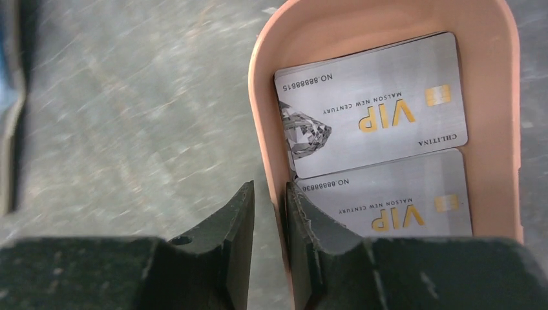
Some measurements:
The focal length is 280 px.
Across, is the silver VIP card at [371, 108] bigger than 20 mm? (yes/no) Yes
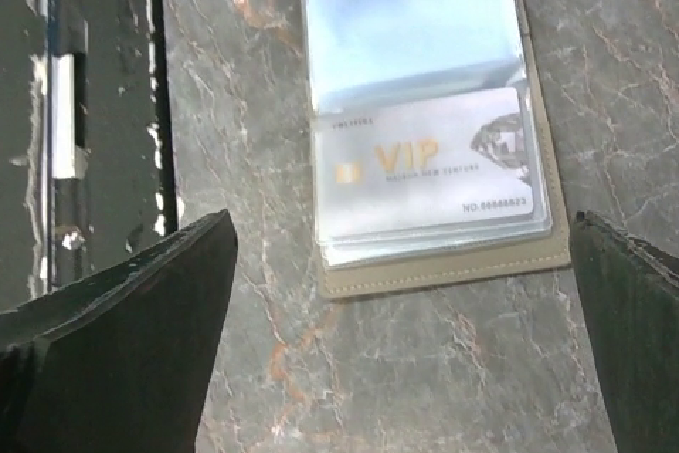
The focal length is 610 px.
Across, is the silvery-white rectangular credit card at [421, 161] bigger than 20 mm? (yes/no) Yes
